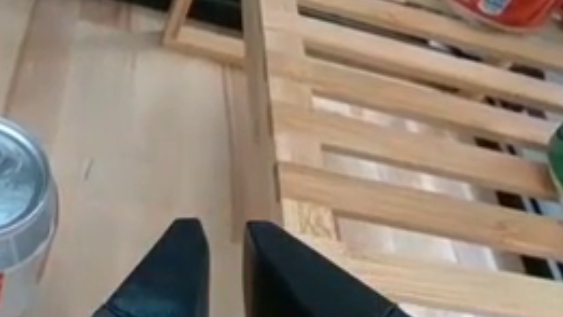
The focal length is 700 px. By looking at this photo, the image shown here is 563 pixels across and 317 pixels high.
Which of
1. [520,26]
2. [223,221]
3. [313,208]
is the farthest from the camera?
[223,221]

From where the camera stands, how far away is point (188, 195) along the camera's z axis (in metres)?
0.416

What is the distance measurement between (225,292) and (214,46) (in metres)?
0.199

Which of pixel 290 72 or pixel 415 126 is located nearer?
pixel 290 72

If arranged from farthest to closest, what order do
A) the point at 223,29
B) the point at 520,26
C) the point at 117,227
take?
1. the point at 223,29
2. the point at 117,227
3. the point at 520,26

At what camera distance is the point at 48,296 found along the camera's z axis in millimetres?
336

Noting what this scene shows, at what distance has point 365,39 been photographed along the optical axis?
283 mm

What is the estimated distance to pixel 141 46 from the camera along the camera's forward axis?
0.488m

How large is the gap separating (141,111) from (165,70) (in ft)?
0.157

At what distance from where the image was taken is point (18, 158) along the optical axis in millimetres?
236

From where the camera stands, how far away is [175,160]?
1.413 feet

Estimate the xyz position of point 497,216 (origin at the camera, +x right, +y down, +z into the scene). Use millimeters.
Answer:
(68, 19, 241)

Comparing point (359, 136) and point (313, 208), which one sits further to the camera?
point (359, 136)

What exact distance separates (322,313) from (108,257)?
12.11 inches

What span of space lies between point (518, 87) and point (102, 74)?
263mm

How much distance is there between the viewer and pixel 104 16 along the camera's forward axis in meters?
0.494

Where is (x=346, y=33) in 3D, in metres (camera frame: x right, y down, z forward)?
(0.024, -0.049, 0.281)

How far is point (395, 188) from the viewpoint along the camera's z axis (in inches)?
9.07

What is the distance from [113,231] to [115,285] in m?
0.033

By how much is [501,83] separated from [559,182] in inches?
2.49

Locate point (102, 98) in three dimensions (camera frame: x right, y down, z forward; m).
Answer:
(-0.116, -0.039, 0.441)

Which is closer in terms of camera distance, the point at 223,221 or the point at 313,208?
the point at 313,208

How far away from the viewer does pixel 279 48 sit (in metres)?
0.258
